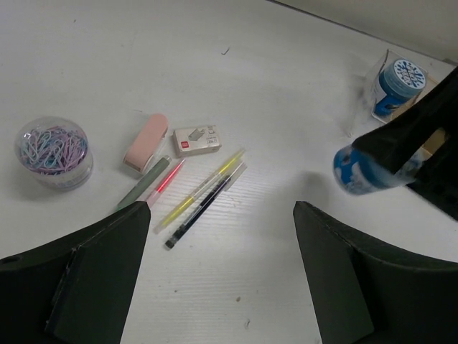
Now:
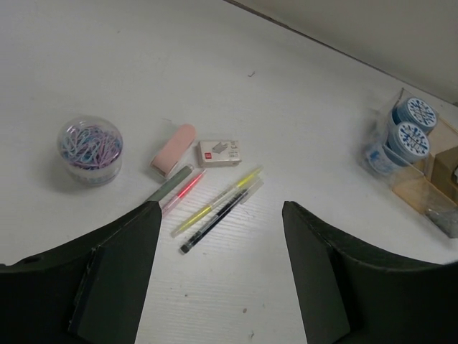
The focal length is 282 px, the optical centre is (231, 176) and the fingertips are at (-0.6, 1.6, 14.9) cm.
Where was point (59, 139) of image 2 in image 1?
[17, 146]
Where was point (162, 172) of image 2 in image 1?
[137, 167]
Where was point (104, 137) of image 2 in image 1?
[67, 138]
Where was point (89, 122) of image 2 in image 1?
[47, 124]
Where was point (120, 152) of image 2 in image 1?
[87, 152]
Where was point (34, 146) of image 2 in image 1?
out of view
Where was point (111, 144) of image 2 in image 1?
[76, 144]
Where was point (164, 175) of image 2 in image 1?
[140, 170]
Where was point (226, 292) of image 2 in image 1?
[217, 283]
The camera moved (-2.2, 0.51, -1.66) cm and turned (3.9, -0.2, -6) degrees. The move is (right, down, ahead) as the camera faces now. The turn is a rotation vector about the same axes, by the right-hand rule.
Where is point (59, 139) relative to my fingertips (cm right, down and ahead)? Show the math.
Match in image 1: (17, 146)
Lens distortion: small
With the camera's turn undone = (17, 146) rotated by (-3.9, 0.2, 6) degrees = (23, 143)
Parallax in x = 23 - 59 = -36 px
Pixels from centre = 23 - 231 = -208 px
Depth = (focal length * move right - pixels from centre * move ahead) / parallax = (282 * (-2.2) - (-208) * (-1.66)) / (-36) = (-620.4 - 345.28) / (-36) = -965.68 / (-36) = 26.8 cm
Right of the camera ≈ -16.6 cm
Down from the camera ≈ -3.6 cm
From the fingertips = (right, down, depth) - fingertips = (-16.6, -3.6, 26.8) - (-0.6, 1.6, 14.9) = (-16.0, -5.2, 11.9) cm
Between the fingers? no
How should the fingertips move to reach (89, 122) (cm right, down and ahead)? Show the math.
Match in image 1: (47, 124)
Lens distortion: small
With the camera's turn undone = (47, 124) rotated by (-3.9, 0.2, 6) degrees = (56, 125)
Parallax in x = 56 - 89 = -33 px
Pixels from centre = 56 - 231 = -175 px
Depth = (focal length * move right - pixels from centre * move ahead) / parallax = (282 * (-2.2) - (-175) * (-1.66)) / (-33) = (-620.4 - 290.5) / (-33) = -910.9 / (-33) = 27.6 cm
Right of the camera ≈ -14.1 cm
Down from the camera ≈ -5.4 cm
From the fingertips = (right, down, depth) - fingertips = (-14.1, -5.4, 27.6) - (-0.6, 1.6, 14.9) = (-13.5, -7.0, 12.7) cm
Between the fingers? no
